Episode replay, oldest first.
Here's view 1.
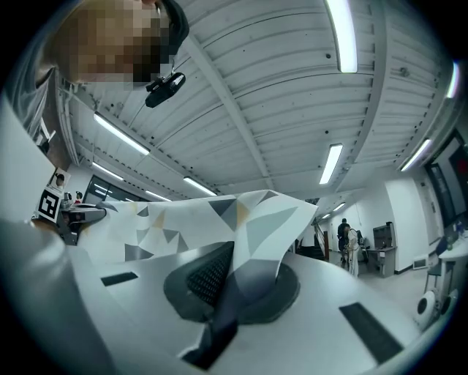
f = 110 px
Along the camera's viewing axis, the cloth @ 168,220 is 0.20 metres out.
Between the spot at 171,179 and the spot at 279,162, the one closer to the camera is the spot at 279,162.
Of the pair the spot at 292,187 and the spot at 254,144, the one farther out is the spot at 292,187.
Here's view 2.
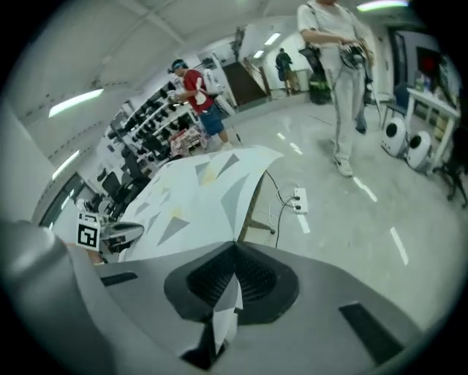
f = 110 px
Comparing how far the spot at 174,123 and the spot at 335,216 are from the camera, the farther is the spot at 174,123.
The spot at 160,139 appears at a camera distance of 2.69 metres.
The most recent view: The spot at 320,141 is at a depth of 1.24 metres.
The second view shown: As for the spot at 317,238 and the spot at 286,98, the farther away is the spot at 286,98.
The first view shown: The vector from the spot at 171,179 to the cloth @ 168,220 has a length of 4.00 metres.
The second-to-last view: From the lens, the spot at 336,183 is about 2.83 metres away.
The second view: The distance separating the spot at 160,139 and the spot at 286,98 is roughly 3.86 metres.
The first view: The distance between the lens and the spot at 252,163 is 2.59 metres.
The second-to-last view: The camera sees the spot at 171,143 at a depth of 2.10 metres.
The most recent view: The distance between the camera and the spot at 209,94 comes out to 1.30 metres.
